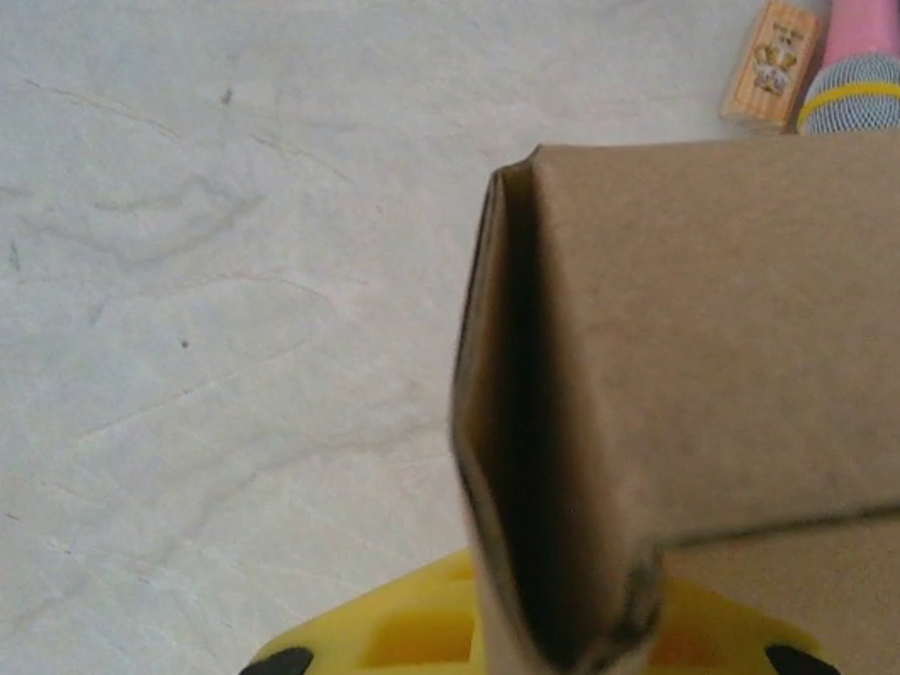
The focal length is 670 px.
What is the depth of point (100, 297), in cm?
28.7
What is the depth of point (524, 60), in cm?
31.7
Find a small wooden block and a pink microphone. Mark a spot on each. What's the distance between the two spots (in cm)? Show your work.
Small wooden block: at (770, 63), depth ≈ 31.2 cm
Pink microphone: at (863, 17), depth ≈ 30.0 cm
Difference in the image plane ≈ 4.1 cm
Depth difference = 31.2 - 30.0 = 1.2 cm
Straight-line distance = sqrt(difference in the image plane^2 + depth difference^2) = sqrt(4.1^2 + 1.2^2) = 4.3 cm
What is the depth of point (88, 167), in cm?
29.3
